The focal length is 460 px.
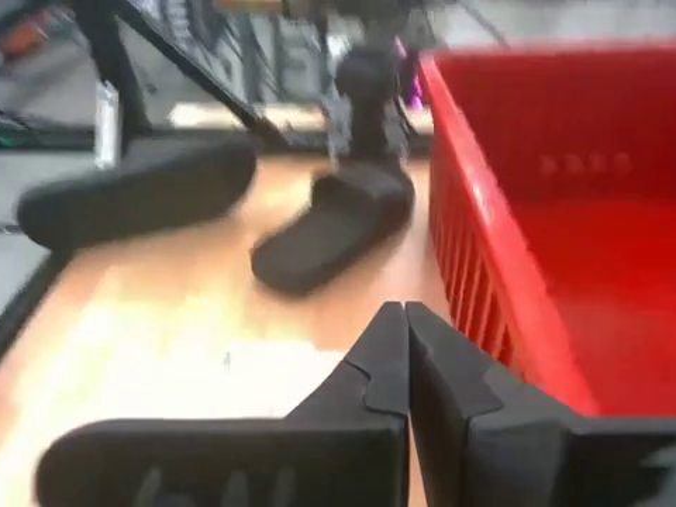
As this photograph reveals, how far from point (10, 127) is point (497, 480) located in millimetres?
924

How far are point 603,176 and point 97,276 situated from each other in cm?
62.6

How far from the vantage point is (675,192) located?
0.583 m

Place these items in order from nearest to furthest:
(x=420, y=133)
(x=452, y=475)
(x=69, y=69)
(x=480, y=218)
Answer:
(x=452, y=475) < (x=480, y=218) < (x=420, y=133) < (x=69, y=69)

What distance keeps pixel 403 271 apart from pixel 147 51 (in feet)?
1.635

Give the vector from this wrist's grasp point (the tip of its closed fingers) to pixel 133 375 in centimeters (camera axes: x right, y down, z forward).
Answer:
(-19.9, 9.0, 30.8)

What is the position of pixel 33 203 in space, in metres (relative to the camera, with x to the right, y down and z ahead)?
(-0.323, -0.053, 0.503)

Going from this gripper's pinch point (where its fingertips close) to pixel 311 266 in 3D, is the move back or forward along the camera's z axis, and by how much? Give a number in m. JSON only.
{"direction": "forward", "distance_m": 0.368}

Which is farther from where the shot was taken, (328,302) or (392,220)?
(392,220)

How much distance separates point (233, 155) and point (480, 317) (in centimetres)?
35.2

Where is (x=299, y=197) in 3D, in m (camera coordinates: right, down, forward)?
(-0.052, -0.077, 0.634)

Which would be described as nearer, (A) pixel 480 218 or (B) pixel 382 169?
(A) pixel 480 218

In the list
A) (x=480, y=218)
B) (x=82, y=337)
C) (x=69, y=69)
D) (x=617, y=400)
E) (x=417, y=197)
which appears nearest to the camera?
(x=480, y=218)

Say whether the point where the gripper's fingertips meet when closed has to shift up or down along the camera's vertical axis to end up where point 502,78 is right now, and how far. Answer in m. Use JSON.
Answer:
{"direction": "up", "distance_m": 0.215}

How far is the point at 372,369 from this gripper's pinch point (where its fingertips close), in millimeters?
39

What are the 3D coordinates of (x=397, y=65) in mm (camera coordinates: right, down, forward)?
(83, -259, 622)

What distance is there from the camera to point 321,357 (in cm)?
42.6

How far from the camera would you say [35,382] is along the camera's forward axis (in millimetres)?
413

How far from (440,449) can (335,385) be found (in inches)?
0.95

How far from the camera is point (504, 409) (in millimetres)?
59

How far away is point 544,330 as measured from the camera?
7.31 inches

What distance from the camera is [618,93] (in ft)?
1.661

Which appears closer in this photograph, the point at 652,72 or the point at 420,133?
the point at 652,72

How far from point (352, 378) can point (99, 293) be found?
49.7 centimetres

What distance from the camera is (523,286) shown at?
0.207 metres

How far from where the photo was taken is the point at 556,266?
50.2cm

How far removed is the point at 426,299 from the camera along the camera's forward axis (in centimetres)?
48.1
